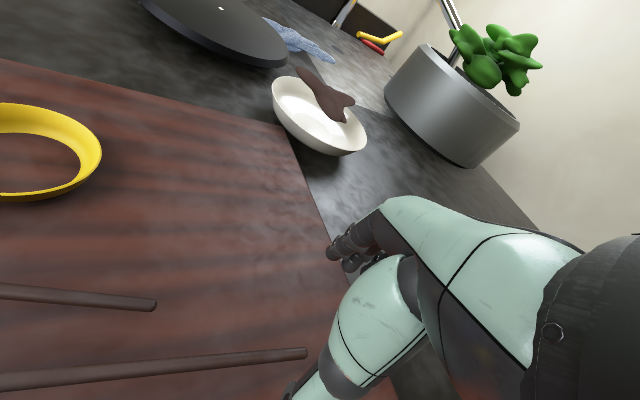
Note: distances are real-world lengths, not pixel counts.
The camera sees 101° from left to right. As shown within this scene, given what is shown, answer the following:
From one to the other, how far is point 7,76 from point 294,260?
0.37 m

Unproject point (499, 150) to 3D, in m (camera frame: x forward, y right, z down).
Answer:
(1.693, 1.150, -0.317)

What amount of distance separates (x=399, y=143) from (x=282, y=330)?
0.75m

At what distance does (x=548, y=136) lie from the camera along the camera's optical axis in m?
1.50

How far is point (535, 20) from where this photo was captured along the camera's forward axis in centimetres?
157.3

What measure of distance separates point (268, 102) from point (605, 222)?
1.73 m

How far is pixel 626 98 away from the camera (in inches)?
50.33

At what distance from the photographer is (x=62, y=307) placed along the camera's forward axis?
0.637ft

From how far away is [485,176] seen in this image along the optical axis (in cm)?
120.8

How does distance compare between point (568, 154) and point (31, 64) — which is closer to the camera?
point (31, 64)

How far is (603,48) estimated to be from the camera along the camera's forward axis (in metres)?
1.35

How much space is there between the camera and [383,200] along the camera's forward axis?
0.59m

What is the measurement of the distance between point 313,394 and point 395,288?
5.7cm

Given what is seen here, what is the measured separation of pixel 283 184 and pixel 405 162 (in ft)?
1.68

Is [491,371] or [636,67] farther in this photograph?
[636,67]

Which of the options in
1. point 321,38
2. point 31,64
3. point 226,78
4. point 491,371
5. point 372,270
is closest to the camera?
point 491,371

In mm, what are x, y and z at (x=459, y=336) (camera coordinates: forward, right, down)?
(58, 31, 30)

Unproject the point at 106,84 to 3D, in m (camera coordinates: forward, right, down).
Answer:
(0.348, -0.281, -0.152)

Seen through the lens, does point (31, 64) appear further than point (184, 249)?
Yes

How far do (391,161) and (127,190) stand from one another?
2.069 feet

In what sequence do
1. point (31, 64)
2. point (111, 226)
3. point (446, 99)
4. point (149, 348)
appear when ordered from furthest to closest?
point (446, 99) > point (31, 64) > point (111, 226) > point (149, 348)

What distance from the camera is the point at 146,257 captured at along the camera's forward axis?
0.24m

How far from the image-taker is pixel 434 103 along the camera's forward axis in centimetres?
92.4
